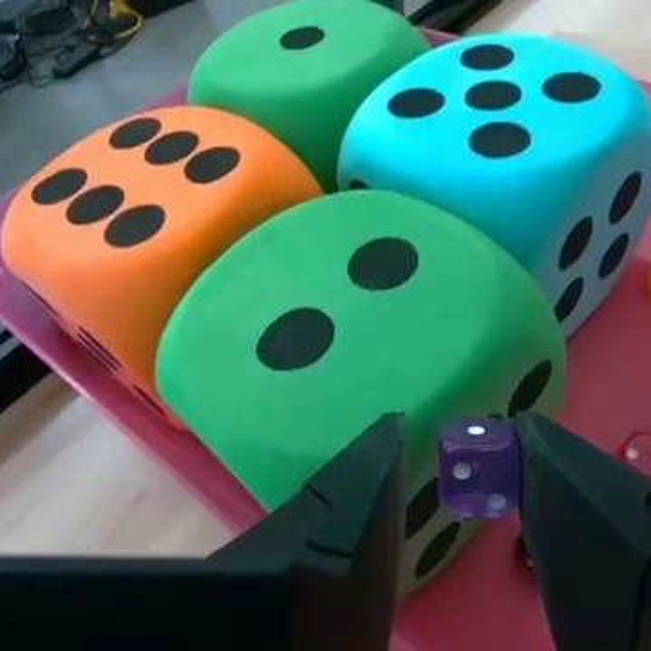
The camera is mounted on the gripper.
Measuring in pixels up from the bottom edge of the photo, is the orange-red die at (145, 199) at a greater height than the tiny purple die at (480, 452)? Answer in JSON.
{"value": "yes"}

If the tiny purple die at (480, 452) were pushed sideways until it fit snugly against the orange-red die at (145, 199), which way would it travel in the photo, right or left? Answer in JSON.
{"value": "left"}

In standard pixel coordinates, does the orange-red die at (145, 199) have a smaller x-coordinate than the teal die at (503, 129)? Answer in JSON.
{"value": "yes"}

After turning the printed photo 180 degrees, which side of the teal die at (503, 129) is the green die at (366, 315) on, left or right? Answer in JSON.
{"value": "right"}

